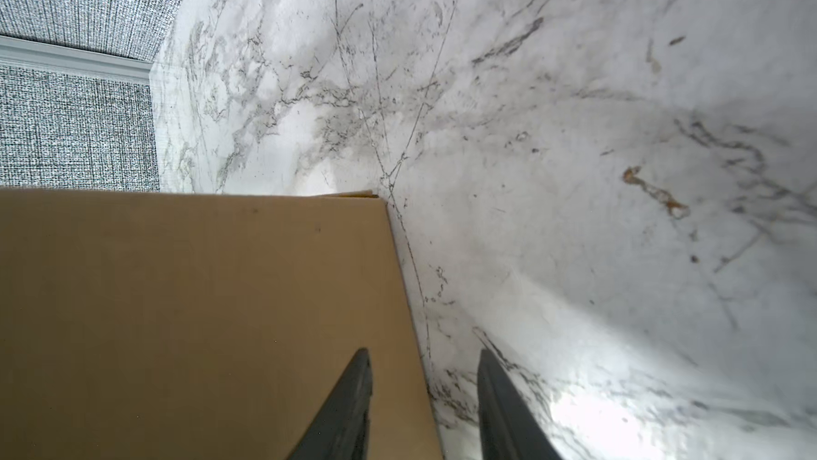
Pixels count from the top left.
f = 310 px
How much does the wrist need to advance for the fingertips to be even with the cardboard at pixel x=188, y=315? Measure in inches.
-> 0.2 in
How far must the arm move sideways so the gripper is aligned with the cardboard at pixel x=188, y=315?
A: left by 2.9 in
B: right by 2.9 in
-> A
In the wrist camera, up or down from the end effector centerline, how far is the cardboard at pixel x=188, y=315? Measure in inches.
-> up by 0.6 in
